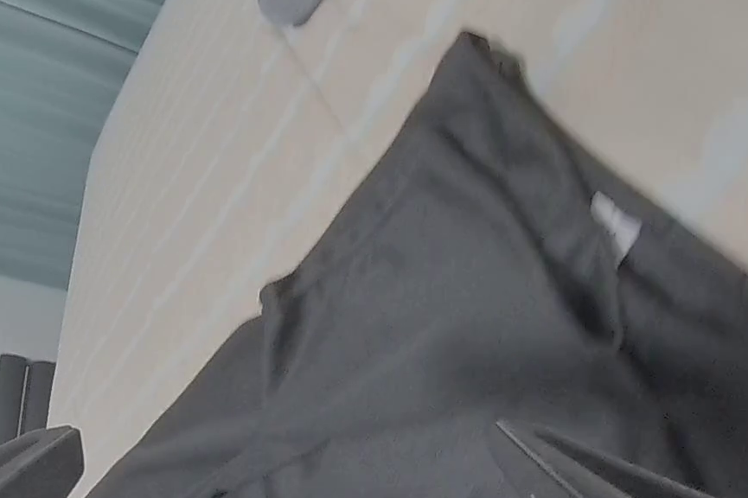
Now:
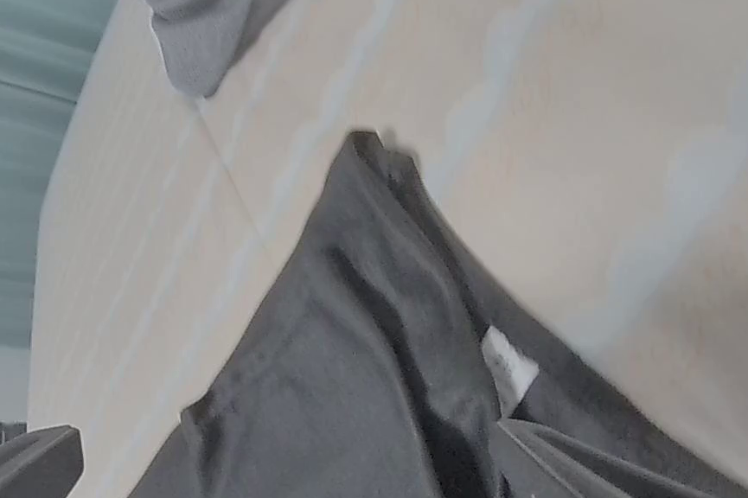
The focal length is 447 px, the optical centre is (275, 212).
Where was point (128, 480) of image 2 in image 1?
[174, 388]
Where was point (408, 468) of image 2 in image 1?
[520, 311]
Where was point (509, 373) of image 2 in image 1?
[613, 236]
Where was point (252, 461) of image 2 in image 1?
[334, 341]
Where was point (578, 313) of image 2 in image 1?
[676, 177]
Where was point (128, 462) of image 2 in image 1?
[175, 372]
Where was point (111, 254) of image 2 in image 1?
[173, 180]
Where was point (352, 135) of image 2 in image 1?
[463, 35]
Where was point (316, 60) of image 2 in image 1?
out of view
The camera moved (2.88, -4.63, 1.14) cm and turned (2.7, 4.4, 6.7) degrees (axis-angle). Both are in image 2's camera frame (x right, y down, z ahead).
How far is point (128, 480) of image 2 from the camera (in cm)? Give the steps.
In image 1: (174, 388)
Lens distortion: too large to triangulate
Depth by eye ≈ 33.9 cm
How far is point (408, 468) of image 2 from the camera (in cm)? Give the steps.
In image 1: (520, 311)
Lens distortion: too large to triangulate
Depth by eye ≈ 11.6 cm
